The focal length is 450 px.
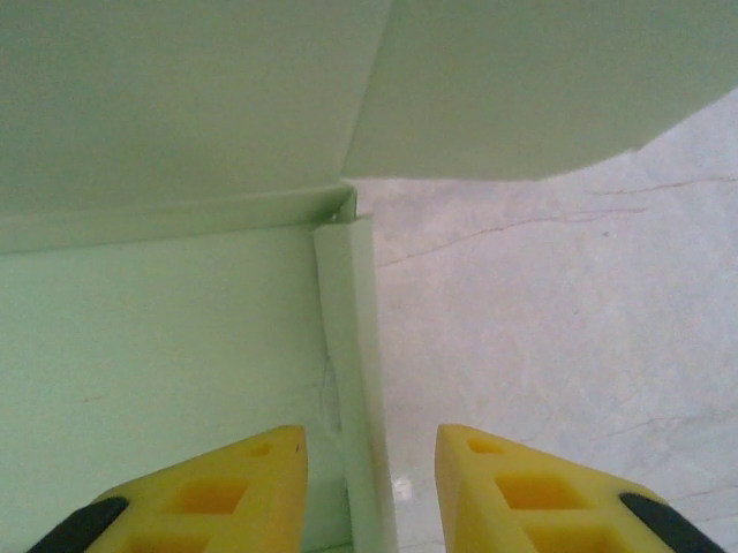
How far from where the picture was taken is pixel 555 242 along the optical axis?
14.4 centimetres

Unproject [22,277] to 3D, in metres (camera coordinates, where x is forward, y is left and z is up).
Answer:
(0.112, 0.085, 0.000)

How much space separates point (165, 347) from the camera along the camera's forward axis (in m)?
0.121

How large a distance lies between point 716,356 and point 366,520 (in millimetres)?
140

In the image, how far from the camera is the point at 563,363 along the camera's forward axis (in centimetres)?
15.0

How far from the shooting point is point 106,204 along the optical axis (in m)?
0.117

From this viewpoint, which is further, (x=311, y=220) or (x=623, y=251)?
(x=623, y=251)

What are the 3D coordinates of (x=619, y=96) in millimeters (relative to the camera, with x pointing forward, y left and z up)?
(144, -82, 58)

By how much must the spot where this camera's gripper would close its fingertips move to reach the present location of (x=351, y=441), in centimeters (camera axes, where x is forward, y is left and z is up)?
(4.1, 0.5, -1.3)

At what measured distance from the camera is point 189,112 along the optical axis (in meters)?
0.118

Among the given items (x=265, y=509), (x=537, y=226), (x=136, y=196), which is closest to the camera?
(x=265, y=509)

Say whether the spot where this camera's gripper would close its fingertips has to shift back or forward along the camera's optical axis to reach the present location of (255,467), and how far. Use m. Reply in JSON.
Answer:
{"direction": "back", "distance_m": 0.020}

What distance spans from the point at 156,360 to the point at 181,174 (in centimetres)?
5.0

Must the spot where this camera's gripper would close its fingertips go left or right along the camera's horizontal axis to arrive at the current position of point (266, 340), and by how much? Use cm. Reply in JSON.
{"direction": "left", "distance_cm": 2.9}

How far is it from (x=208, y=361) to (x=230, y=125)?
2.54 inches

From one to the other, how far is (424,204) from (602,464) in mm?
113

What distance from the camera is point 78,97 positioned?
0.368 feet

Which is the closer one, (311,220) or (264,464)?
(264,464)

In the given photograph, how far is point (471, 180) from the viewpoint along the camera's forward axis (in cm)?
13.5

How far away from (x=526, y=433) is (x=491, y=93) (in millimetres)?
109

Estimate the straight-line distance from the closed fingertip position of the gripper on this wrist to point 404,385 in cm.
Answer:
4.7

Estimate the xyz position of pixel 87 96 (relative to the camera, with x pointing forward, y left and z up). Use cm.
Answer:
(11.2, 6.9, 4.6)

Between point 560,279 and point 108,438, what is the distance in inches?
5.57

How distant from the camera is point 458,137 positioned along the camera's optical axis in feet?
0.439

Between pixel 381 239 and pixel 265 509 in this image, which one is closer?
pixel 265 509

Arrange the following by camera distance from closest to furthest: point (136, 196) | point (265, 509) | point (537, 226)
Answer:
point (265, 509), point (136, 196), point (537, 226)

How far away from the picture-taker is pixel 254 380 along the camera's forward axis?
128mm
